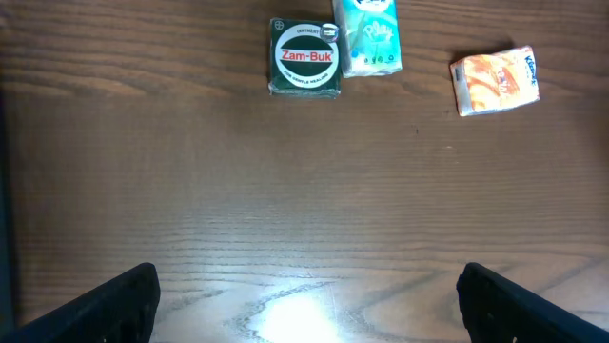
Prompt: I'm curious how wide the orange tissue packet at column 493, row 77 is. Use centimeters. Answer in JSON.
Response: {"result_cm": 7.5}

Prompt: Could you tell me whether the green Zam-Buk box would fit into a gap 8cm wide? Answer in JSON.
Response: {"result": true}

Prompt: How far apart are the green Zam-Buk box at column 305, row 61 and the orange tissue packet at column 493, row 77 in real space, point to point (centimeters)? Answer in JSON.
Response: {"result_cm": 17.9}

